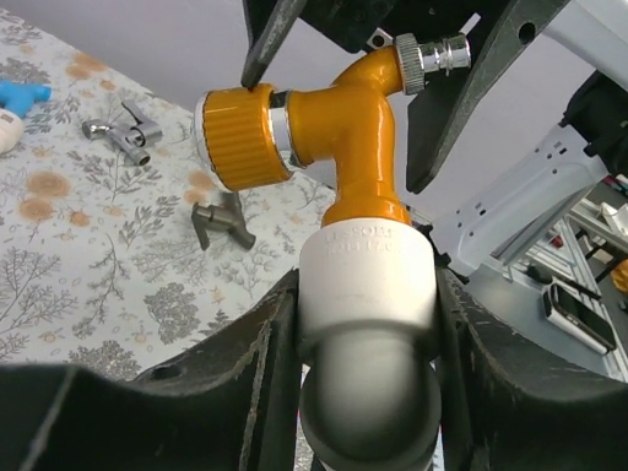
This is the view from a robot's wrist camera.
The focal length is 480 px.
Drag the chrome fitting horizontally toward the nearest side edge of the frame. Which of its sides is at the back, left or right?
Right
Would the chrome fitting need a longer hook than the ribbed orange knob to pull it in to the camera?
Yes
If you removed whichever of the ribbed orange knob or the chrome fitting is further right in the image, which would remain?
The chrome fitting
Stretching a string straight from the camera to each, which of the ribbed orange knob or the chrome fitting needs less string?
The ribbed orange knob
